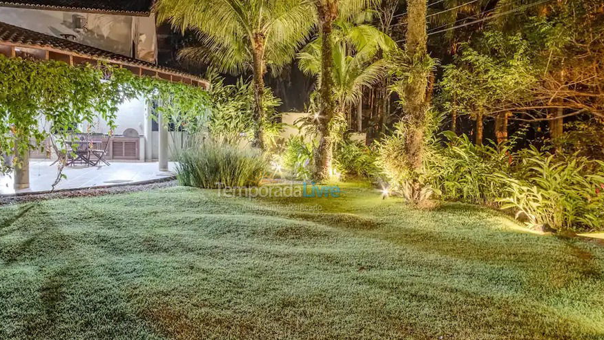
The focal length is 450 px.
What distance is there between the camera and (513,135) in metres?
9.60

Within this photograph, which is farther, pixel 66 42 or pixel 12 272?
pixel 66 42

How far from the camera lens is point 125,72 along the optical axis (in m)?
8.00

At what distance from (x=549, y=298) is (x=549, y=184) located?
329 cm

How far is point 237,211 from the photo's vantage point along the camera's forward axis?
7328 mm

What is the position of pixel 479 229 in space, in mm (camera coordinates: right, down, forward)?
(2474, 830, 6429)

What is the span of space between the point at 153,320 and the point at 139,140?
13622mm

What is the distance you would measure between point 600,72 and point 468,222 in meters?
3.98

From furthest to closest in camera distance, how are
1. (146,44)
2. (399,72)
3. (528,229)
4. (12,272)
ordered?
(146,44)
(399,72)
(528,229)
(12,272)

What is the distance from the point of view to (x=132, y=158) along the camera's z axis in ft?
52.0

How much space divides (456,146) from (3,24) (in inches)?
396

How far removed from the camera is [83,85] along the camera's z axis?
7294 mm

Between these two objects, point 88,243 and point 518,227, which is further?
point 518,227

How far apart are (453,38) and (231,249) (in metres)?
19.3

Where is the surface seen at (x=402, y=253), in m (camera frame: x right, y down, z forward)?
(1.13, 0.95, 5.19)

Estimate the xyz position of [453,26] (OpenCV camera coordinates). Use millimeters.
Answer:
(6886, -6568, 20611)

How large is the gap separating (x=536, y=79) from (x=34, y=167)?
13.1 metres

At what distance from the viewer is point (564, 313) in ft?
12.1

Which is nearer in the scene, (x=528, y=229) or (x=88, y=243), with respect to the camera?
(x=88, y=243)

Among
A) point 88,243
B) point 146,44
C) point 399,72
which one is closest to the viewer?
point 88,243

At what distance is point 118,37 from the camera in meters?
15.6

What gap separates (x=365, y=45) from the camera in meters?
12.6

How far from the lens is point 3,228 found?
5608 millimetres
